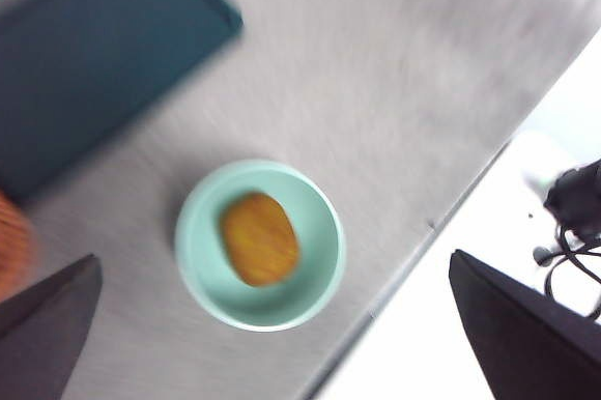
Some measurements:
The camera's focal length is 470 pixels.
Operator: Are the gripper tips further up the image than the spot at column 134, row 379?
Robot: yes
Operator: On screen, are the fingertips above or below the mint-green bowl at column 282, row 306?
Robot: above
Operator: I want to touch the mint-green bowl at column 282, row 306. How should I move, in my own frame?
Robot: 0.3 cm right / 16.2 cm down / 18.6 cm forward
